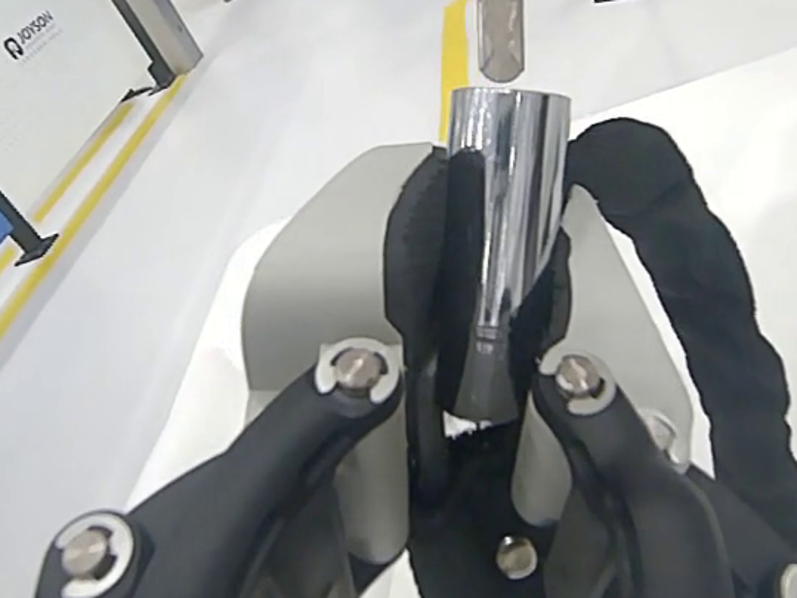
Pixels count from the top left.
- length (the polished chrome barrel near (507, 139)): 49 millimetres.
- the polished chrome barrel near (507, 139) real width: 16 millimetres.
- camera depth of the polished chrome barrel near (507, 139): 106 millimetres.
